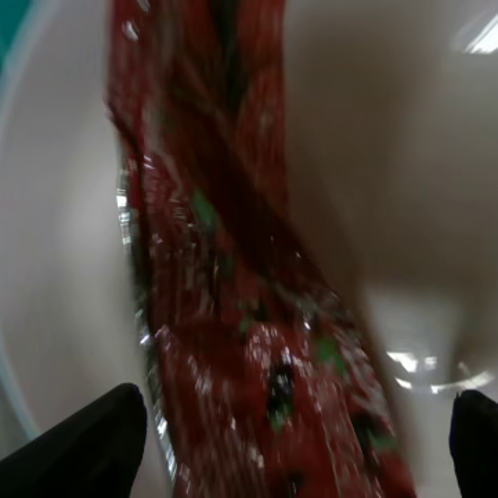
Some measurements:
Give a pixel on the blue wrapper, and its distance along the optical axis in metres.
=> Not in this picture.
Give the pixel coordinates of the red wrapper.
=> [257, 346]
